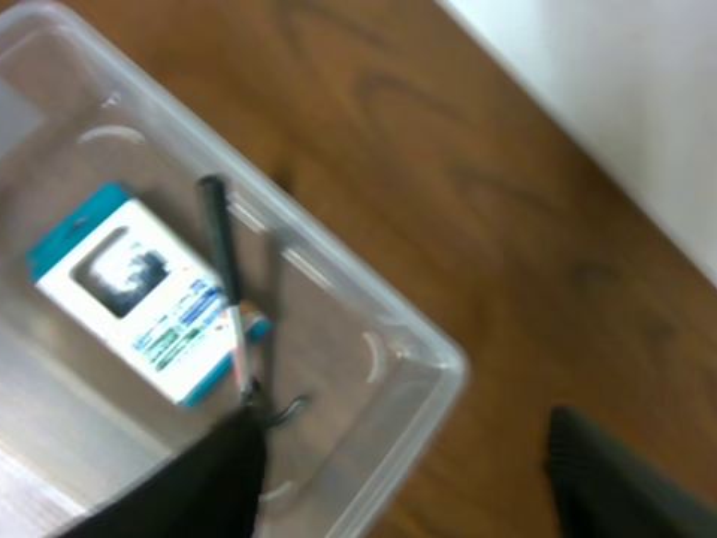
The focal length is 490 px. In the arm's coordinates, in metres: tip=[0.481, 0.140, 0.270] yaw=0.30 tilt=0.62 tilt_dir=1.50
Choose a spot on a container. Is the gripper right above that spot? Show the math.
Container: pixel (54, 120)
Where the gripper would land: (311, 363)
Offset right in the picture: about -0.185 m
Offset up in the picture: about 0.168 m
Picture right, in the arm's axes = (cos(yaw), sin(yaw)) = (cos(0.30), sin(0.30)) = (0.955, 0.296)
Picture up, in the arm's axes = (-sin(yaw), cos(yaw)) = (-0.296, 0.955)
Move = offset right * picture right + offset up * picture up = -0.185 * (0.955, 0.296) + 0.168 * (-0.296, 0.955) = (-0.226, 0.106) m
Target = tip + move = (0.481, 0.140) + (-0.226, 0.106) = (0.255, 0.246) m
Distance to move = sqrt((-0.226)^2 + 0.106^2) = 0.250 m
Lined up (within 0.02 m)? 0.250 >= 0.02, so no
